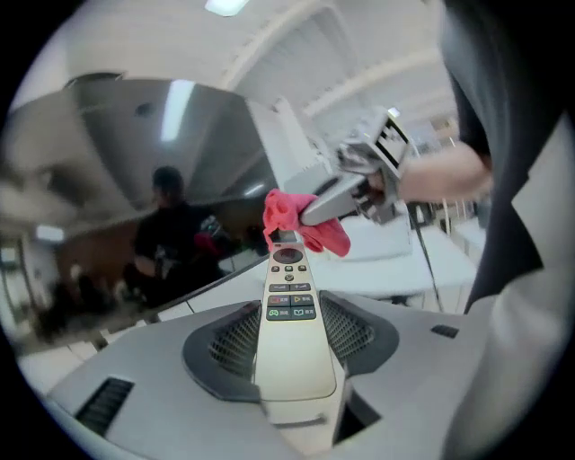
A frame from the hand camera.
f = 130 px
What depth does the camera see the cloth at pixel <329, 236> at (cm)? 18.0cm, roughly.
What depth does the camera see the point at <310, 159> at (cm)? 180.0cm, roughly.
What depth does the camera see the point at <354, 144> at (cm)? 15.0cm, roughly.
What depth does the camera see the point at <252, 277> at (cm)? 92.1cm, roughly.
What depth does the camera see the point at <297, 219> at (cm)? 17.9cm, roughly.
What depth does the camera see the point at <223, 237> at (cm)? 32.7cm, roughly.
